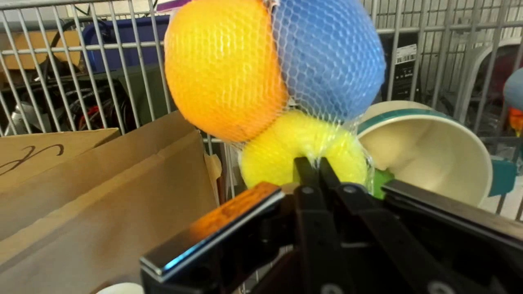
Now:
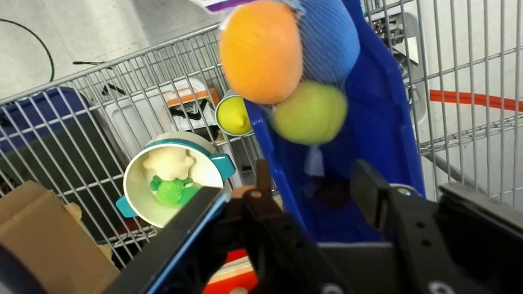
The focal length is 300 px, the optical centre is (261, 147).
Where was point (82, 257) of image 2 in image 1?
hidden
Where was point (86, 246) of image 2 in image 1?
hidden
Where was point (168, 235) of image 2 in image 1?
on the gripper
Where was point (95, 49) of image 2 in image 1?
out of view
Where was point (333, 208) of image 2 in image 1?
out of view
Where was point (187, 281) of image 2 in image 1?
on the gripper
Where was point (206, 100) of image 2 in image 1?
hidden
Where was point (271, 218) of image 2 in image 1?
on the gripper
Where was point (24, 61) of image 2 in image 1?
out of view
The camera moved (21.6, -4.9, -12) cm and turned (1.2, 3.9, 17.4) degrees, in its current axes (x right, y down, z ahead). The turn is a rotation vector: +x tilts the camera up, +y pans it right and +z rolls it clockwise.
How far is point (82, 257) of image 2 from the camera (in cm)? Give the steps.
Match in image 1: hidden, so can't triangulate
Depth by eye ≈ 44.9 cm
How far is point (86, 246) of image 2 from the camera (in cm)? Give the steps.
Match in image 1: hidden, so can't triangulate
Depth by eye ≈ 46.0 cm
